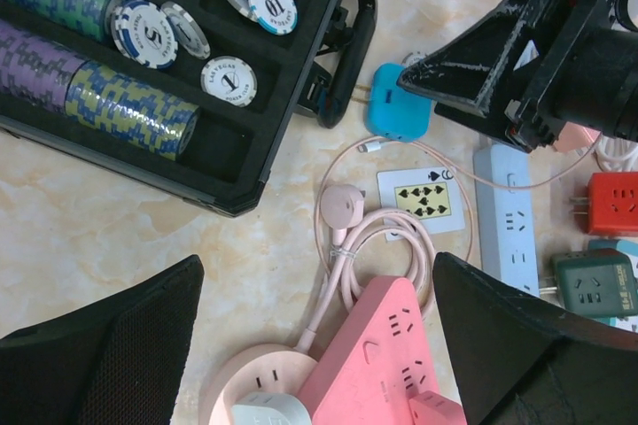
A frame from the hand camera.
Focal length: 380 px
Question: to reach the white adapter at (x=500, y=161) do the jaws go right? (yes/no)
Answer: Yes

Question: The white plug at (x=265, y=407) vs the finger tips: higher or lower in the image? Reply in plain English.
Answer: The white plug at (x=265, y=407) is lower in the image.

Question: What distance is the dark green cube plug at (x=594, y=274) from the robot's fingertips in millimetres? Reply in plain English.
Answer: Straight-line range from the fingertips to the dark green cube plug at (x=594, y=274): 318 mm.

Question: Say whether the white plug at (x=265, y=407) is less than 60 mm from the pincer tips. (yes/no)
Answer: No

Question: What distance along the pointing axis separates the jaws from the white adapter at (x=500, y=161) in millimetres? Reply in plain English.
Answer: The approach-axis offset between the TCP and the white adapter at (x=500, y=161) is 190 mm.

